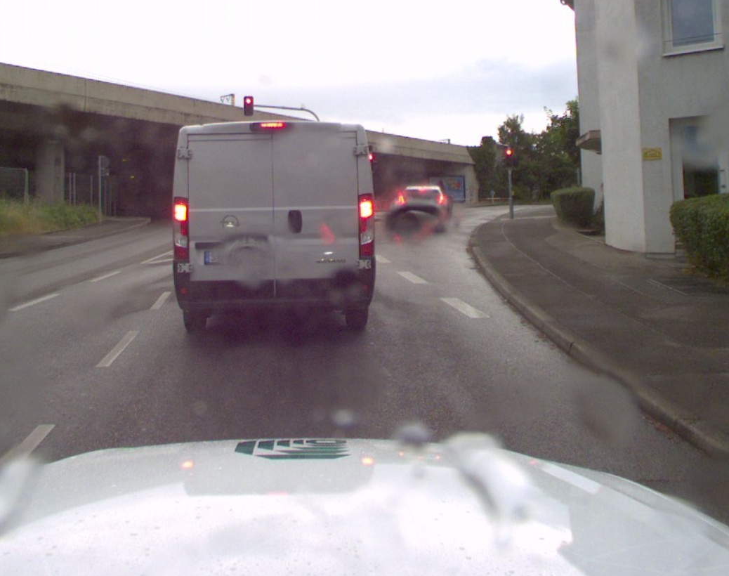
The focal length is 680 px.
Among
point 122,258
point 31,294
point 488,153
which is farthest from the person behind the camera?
point 488,153

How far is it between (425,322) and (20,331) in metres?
4.57

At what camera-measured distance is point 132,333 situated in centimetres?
720

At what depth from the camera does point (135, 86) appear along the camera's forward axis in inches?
1383

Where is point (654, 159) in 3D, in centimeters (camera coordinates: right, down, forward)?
(514, -234, 1278)

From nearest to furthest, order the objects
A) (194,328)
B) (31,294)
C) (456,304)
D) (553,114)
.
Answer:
1. (194,328)
2. (456,304)
3. (31,294)
4. (553,114)

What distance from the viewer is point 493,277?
1132 cm

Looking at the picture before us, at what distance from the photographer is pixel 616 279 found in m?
10.2

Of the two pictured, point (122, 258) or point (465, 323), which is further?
point (122, 258)

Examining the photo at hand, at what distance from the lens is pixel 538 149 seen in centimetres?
8087

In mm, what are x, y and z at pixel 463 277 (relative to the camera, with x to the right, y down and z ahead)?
(1579, -227, 11845)

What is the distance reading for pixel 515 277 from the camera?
10886 millimetres

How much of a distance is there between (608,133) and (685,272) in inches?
215

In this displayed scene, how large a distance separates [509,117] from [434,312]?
76367 millimetres

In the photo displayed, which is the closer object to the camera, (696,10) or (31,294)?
(31,294)

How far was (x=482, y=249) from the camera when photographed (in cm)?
1553

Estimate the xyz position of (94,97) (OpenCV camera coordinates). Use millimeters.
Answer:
(-14138, -9717, 33001)

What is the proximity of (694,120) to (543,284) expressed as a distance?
5123 millimetres

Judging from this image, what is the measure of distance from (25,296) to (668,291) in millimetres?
8826

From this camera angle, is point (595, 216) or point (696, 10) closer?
point (696, 10)

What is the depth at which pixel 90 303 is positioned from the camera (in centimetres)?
923

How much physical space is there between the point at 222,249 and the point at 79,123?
33168 millimetres

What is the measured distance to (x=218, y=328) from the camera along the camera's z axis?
21.9 ft
